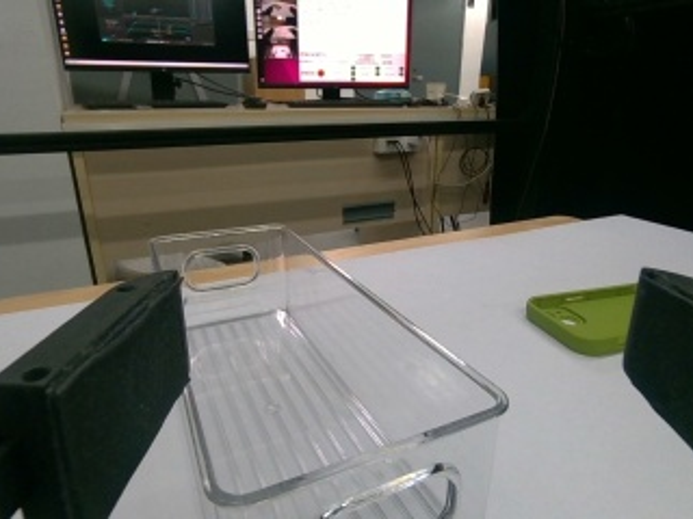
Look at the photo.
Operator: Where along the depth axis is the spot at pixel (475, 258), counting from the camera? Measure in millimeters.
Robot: 508 mm
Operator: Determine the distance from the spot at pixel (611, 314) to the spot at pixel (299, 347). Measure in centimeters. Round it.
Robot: 25 cm
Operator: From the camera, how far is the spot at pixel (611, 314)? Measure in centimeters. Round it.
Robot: 38 cm
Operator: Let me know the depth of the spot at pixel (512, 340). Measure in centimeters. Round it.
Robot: 35 cm
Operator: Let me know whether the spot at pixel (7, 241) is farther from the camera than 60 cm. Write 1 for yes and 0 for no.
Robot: 1
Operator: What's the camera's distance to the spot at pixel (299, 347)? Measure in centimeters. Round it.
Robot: 33 cm
